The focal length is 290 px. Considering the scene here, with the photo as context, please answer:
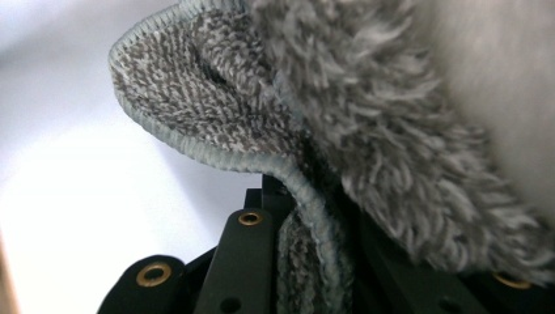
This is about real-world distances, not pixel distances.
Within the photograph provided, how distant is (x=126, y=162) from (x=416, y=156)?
13.7 centimetres

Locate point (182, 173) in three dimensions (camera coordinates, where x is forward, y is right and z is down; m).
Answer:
(0.136, -0.045, 0.008)

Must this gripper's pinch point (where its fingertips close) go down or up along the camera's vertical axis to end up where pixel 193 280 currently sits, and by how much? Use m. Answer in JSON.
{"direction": "down", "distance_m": 0.022}

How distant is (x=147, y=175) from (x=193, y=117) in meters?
0.073

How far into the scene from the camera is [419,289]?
0.171 feet

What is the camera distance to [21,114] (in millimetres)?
175

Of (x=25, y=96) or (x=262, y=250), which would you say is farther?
(x=25, y=96)

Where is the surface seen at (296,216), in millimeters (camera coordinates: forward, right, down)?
(79, 5, 17)

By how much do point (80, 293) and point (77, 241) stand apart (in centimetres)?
2.5

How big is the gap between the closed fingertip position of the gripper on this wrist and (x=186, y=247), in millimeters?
61

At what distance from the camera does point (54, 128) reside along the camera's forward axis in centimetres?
16.5

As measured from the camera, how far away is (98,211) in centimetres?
14.2

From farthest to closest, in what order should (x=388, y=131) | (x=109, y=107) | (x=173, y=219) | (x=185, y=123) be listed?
(x=109, y=107), (x=173, y=219), (x=185, y=123), (x=388, y=131)

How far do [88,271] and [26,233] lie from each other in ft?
0.154

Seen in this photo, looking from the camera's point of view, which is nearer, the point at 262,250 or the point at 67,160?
the point at 262,250

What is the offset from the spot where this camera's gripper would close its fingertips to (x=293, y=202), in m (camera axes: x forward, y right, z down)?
(-0.029, -0.004, 0.007)

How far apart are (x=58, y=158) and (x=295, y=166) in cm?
15.1

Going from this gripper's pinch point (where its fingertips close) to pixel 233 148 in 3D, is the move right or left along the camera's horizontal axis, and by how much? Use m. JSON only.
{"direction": "left", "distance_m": 0.021}

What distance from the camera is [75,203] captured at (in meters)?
0.147

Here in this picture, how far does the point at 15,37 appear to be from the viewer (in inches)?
7.83

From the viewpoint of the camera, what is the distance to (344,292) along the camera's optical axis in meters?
0.069

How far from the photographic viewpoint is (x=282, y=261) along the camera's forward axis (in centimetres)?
7.3

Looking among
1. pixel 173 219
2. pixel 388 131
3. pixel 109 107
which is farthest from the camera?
pixel 109 107

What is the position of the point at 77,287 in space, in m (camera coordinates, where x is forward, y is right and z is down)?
(0.133, -0.094, 0.061)

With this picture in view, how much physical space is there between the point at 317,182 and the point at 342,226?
0.52 inches

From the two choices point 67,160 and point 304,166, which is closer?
point 304,166

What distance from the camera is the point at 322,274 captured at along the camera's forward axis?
0.232 feet
